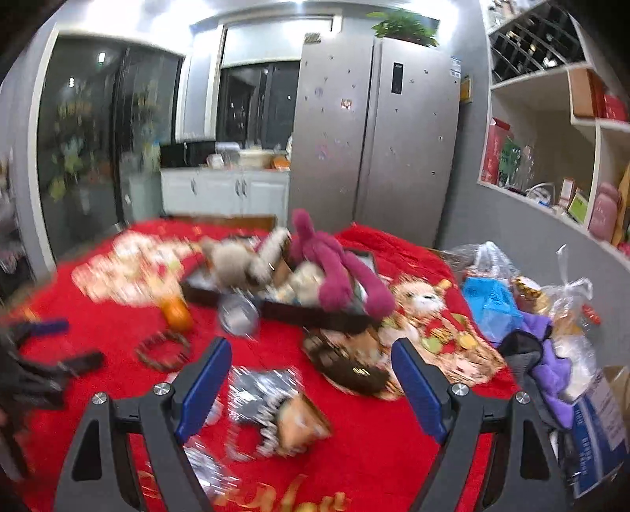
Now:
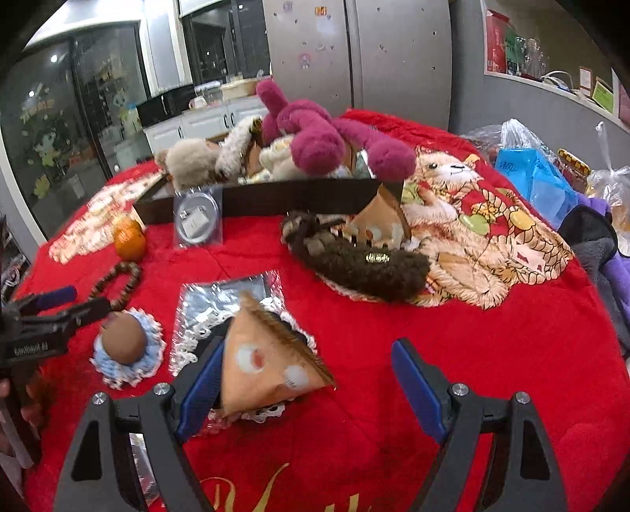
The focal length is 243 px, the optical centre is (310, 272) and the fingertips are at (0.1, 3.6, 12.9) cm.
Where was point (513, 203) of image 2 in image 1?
[464, 327]
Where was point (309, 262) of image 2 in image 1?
[318, 366]
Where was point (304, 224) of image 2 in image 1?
[320, 344]
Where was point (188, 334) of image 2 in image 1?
[240, 401]
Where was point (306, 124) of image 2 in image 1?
[327, 266]
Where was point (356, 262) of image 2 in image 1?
[347, 370]
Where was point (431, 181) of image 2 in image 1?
[406, 307]
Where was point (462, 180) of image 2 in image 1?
[429, 310]
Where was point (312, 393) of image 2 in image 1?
[320, 441]
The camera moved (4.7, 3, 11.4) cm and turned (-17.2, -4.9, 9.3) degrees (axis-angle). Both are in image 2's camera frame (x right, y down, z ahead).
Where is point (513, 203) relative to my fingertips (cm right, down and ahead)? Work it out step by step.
In image 1: (464, 327)
Lens distortion: too large to triangulate
Depth by eye ≈ 19.7 cm
Right of the camera ≈ 23.4 cm
Down from the camera ≈ -8.0 cm
From the fingertips = (right, down, depth) - fingertips = (23.4, -8.0, 19.7) - (0.1, 3.6, 12.9) = (23.3, -11.6, 6.8) cm
Would closing now pinch that exact spot? no
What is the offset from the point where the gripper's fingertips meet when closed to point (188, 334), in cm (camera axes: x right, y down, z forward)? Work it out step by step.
In image 1: (240, 401)
Lens distortion: too large to triangulate
Depth by eye ≈ 14.6 cm
Right of the camera ≈ -8.3 cm
Down from the camera ≈ 4.2 cm
From the fingertips = (right, down, depth) - fingertips = (-8.3, 4.2, 14.6) - (0.1, 3.6, 12.9) = (-8.4, 0.6, 1.7) cm
Would closing now pinch that exact spot? no
